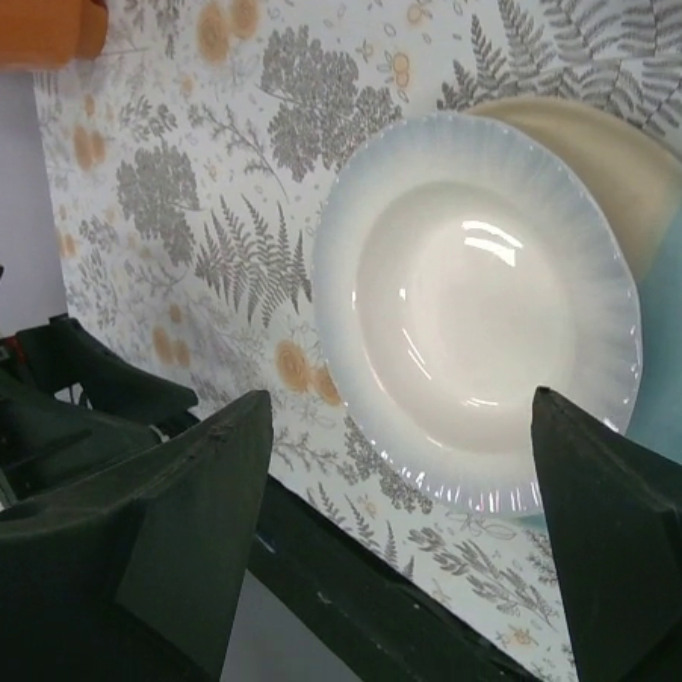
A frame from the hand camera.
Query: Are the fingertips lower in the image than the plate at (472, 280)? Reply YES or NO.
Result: YES
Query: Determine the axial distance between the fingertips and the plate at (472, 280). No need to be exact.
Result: 118 millimetres
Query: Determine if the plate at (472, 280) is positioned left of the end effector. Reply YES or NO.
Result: NO
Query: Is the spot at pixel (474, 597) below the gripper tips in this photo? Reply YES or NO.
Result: YES
